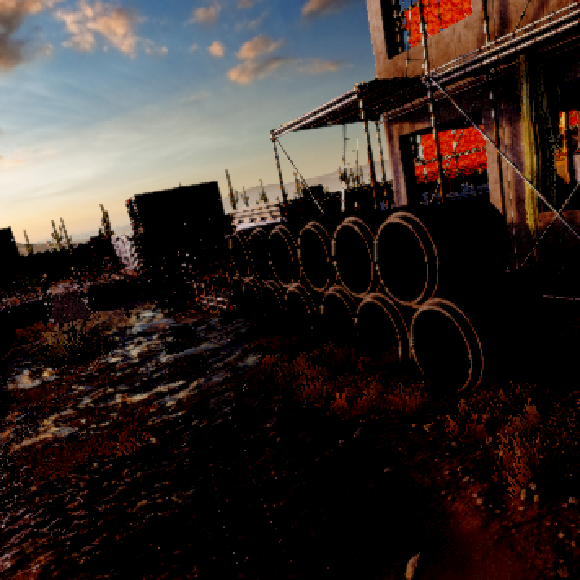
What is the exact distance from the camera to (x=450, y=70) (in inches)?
365

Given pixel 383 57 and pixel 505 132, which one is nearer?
pixel 505 132

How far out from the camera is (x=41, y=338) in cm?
1637

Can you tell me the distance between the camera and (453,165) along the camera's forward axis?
43.1m

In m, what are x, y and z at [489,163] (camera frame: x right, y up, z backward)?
(4.22, 2.60, -11.15)

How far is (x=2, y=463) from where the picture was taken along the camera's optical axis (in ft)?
23.2

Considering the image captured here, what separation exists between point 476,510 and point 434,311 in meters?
3.05

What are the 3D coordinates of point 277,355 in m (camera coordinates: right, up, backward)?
(-0.20, -1.20, -9.10)

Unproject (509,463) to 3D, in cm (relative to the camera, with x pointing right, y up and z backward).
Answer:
(192, -153, -440)

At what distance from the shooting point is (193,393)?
8507mm

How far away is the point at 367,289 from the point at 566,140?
687 inches

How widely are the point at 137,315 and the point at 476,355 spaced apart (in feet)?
45.5

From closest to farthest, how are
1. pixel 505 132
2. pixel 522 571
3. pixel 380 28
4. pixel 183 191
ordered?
pixel 522 571, pixel 505 132, pixel 380 28, pixel 183 191

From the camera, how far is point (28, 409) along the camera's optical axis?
9.56 m

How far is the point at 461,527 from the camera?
3.93 m

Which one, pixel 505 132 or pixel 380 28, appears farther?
pixel 380 28

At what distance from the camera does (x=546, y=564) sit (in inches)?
130

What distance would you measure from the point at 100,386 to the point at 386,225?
21.8ft

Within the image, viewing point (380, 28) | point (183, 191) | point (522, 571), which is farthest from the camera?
point (183, 191)

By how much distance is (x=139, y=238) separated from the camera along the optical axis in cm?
3613

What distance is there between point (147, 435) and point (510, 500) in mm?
4745

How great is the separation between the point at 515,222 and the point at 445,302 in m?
5.71

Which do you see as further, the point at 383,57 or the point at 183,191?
the point at 183,191
